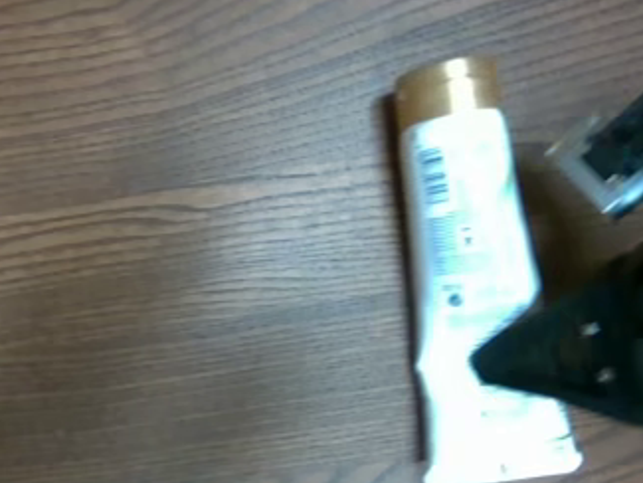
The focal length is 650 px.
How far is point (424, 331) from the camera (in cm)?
32.4
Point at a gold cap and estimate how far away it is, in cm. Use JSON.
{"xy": [452, 86], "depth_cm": 29.5}
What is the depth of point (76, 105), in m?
0.332
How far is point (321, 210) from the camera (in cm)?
34.0
